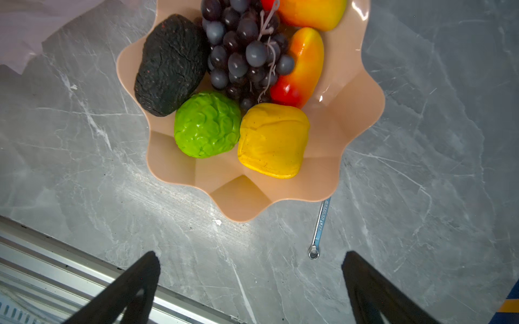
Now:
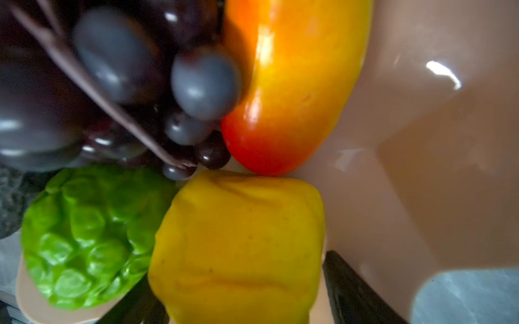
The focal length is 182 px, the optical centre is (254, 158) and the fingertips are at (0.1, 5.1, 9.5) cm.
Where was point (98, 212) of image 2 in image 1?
[227, 105]
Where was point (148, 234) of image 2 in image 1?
[238, 123]
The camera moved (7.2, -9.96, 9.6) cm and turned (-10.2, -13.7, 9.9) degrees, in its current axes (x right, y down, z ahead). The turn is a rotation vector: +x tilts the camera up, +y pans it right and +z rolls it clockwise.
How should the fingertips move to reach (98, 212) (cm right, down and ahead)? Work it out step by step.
Match in image 1: (227, 105)
Lens distortion: small
With the camera's turn undone = (227, 105) rotated by (10.2, 13.7, -9.9) degrees = (258, 71)
Parallax in x = 258 - 98 = 160 px
Pixels from centre = 258 - 254 = 4 px
Depth = (focal length * move right - pixels from centre * move ahead) / parallax = (182 * 7.2 - 4 * 9.6) / 160 = (1310.4 - 38.4) / 160 = 1272 / 160 = 8.0 cm
Right of the camera ~ -6.9 cm
Down from the camera ~ 2.2 cm
From the fingertips = (right, down, depth) - fingertips = (-6.9, 2.2, 8.0) - (0.1, 5.1, 9.5) = (-7.0, -2.9, -1.5) cm
Between the fingers? no
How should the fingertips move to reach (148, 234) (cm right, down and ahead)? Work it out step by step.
Match in image 1: (238, 123)
Lens distortion: small, but non-square pixels can throw off triangulation
Depth by eye ~ 8.4 cm
Right of the camera ~ -4.9 cm
Down from the camera ~ 3.3 cm
From the fingertips = (right, down, depth) - fingertips = (-4.9, 3.3, 8.4) - (0.1, 5.1, 9.5) = (-5.0, -1.8, -1.1) cm
Between the fingers? no
